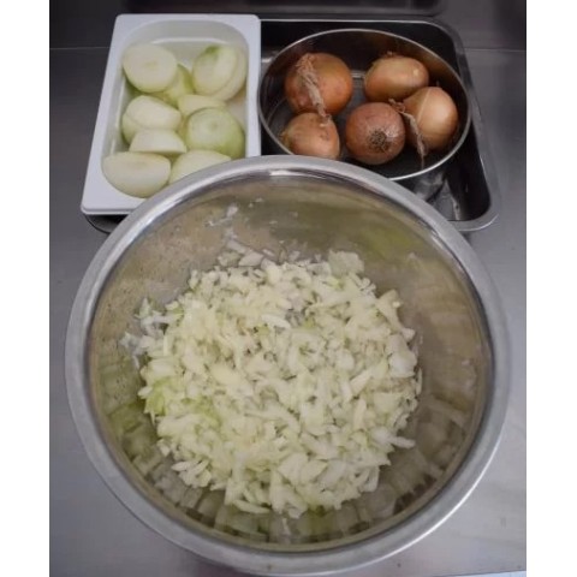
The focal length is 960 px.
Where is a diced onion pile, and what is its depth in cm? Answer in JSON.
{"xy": [279, 381], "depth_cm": 96.1}
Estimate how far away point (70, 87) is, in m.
1.200
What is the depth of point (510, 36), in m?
1.264
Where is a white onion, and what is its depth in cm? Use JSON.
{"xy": [137, 172], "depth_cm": 105.0}
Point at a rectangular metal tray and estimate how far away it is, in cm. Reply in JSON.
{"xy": [465, 166], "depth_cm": 113.1}
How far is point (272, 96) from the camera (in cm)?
117.0
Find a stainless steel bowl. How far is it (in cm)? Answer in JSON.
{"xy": [360, 63], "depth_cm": 121.6}
